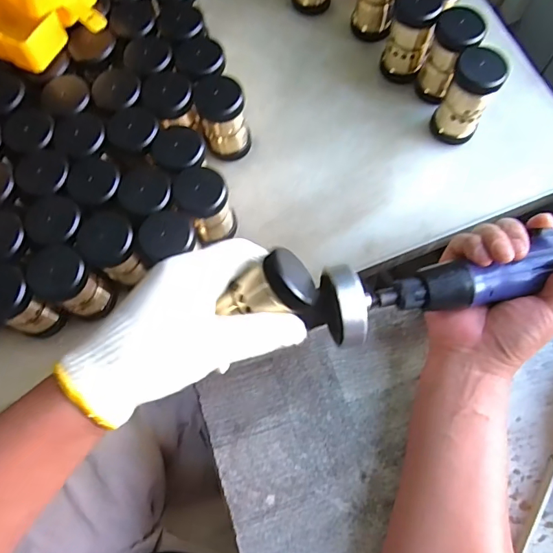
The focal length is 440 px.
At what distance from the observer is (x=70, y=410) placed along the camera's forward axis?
0.826 ft

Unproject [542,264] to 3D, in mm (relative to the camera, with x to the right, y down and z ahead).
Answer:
(198, -9, 327)

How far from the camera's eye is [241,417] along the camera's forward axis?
0.382m

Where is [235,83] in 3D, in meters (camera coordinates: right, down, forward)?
(-0.037, -0.175, 0.412)

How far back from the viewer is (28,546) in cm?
41.3

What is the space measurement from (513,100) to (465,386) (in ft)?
1.060

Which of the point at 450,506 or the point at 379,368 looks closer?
the point at 450,506

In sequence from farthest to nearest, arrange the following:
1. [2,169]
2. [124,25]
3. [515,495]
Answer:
[124,25] → [2,169] → [515,495]

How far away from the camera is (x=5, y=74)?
0.427 meters

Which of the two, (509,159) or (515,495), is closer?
(515,495)

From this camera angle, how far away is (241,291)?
11.63 inches

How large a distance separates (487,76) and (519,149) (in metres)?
0.107

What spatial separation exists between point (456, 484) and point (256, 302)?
192mm

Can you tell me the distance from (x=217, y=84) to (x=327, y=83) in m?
0.149

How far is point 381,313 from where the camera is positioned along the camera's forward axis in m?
0.406

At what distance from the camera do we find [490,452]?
311 mm

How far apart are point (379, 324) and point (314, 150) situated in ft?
0.646

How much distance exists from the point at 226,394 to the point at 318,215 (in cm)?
19.5

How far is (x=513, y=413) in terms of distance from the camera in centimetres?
37.3

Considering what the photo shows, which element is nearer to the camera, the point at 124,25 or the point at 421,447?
the point at 421,447

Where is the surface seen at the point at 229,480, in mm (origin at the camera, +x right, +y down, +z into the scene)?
(-39, 172, 365)

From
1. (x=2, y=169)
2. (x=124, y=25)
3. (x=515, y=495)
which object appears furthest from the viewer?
(x=124, y=25)

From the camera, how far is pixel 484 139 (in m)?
0.464
